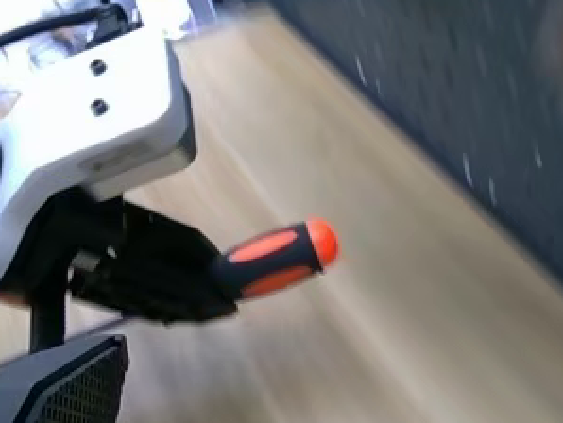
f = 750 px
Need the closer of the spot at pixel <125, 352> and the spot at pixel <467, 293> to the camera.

The closer one is the spot at pixel <125, 352>.

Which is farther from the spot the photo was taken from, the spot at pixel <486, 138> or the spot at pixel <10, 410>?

I think the spot at pixel <486, 138>.

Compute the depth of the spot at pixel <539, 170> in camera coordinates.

Its depth is about 14.3 inches.

